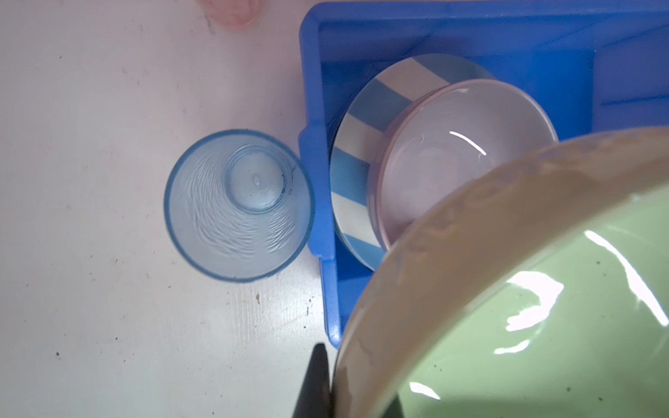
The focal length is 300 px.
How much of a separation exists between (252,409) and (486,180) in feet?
1.22

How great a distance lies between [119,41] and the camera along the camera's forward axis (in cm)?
25.8

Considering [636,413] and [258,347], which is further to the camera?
[258,347]

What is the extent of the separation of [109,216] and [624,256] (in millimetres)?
364

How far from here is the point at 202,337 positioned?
323 millimetres

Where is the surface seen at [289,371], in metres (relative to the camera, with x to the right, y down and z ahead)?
(-0.051, 0.170, 0.349)

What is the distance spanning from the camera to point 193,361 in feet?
1.07

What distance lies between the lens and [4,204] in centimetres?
26.4

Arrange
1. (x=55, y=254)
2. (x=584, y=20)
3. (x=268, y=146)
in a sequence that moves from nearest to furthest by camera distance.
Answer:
1. (x=268, y=146)
2. (x=584, y=20)
3. (x=55, y=254)

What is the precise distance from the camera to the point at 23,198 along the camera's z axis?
0.27m

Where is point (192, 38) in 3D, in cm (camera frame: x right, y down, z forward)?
(-13.3, -14.9, 26.9)

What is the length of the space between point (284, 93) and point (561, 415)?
11.31 inches

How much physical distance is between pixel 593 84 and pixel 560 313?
0.36 metres

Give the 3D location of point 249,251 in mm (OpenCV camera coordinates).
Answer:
(-51, 23, 181)

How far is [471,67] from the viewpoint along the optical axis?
276 mm

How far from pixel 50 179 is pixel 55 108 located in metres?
0.06

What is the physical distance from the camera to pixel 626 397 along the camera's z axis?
13.2cm

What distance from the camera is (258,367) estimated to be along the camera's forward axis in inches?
13.43

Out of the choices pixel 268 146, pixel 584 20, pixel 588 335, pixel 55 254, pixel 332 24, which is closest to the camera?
pixel 588 335

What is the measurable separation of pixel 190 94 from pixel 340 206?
0.17 m

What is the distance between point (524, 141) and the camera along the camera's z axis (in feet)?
0.82

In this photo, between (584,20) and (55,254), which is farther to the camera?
(55,254)

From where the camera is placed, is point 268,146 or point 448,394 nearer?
point 448,394
